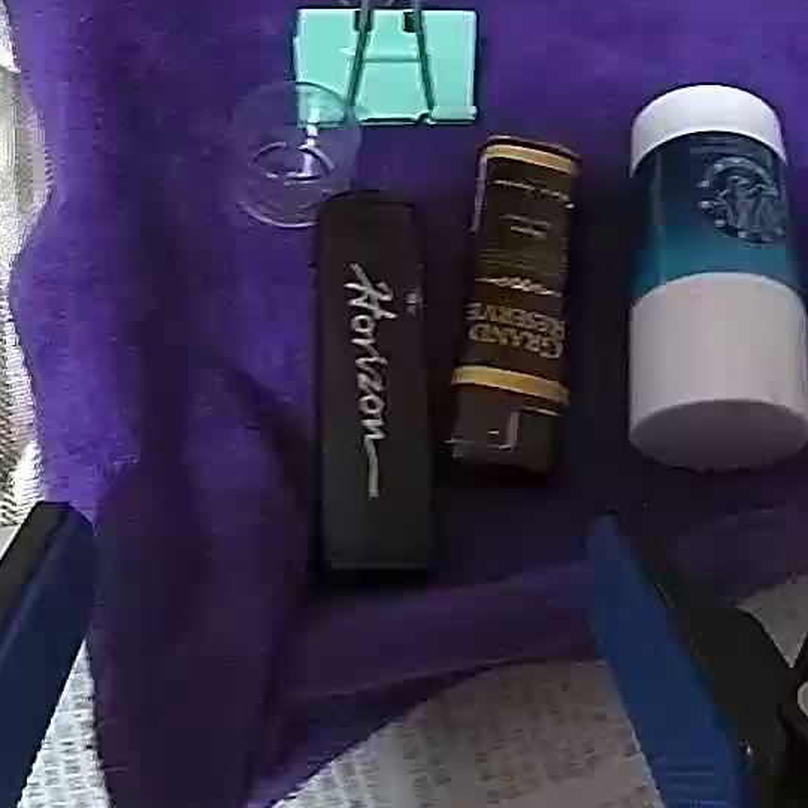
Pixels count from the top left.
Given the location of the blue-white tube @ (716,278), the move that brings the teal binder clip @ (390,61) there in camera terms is 0.06 meters to the right, 0.05 meters down and 0.05 meters back.
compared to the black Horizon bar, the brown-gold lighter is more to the right in this shot.
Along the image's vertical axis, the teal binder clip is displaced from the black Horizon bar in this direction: up.
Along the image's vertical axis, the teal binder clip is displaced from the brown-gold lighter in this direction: up.
